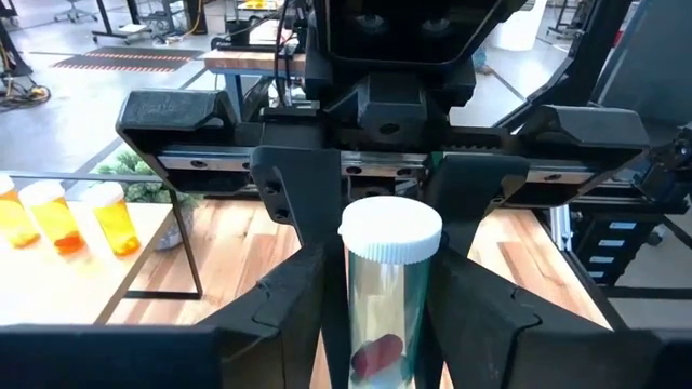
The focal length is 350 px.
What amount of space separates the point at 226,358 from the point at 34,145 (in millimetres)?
3276

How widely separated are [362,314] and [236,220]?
1.698 feet

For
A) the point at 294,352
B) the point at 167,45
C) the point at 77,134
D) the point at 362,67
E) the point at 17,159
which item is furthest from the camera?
the point at 167,45

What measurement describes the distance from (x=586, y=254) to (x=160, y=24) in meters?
5.626

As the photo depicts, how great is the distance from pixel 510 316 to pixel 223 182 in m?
0.117

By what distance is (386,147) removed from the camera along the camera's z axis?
0.440 feet

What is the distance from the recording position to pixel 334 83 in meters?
0.125

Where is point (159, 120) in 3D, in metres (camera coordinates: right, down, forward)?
(-0.060, -0.025, 0.111)

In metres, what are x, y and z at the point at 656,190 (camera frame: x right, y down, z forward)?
(0.536, -0.012, 0.601)

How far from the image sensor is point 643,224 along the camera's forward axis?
0.627 m

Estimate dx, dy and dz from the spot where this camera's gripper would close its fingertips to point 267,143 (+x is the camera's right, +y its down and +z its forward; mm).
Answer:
(-37, -37, 8)

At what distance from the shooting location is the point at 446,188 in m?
0.123

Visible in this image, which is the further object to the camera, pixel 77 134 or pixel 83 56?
pixel 83 56

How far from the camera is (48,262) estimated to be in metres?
0.298

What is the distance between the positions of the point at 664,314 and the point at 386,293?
1.850 metres

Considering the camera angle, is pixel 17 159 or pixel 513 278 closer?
pixel 513 278

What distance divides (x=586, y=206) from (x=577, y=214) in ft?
0.065

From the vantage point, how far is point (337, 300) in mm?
102

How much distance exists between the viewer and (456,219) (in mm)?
127

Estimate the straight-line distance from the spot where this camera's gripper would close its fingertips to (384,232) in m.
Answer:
0.023

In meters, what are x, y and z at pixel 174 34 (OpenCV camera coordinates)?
(-2.422, -2.280, 4.839)

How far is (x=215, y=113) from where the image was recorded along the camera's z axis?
114 millimetres

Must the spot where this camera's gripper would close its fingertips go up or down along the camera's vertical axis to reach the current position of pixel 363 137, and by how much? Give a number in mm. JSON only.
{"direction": "up", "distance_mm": 41}

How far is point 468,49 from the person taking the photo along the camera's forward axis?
11.9 cm

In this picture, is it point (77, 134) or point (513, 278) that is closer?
point (513, 278)

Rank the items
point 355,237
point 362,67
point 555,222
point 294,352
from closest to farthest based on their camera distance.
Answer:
point 294,352
point 355,237
point 362,67
point 555,222

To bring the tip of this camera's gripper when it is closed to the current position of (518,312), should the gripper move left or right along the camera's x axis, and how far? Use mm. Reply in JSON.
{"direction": "right", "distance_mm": 21}
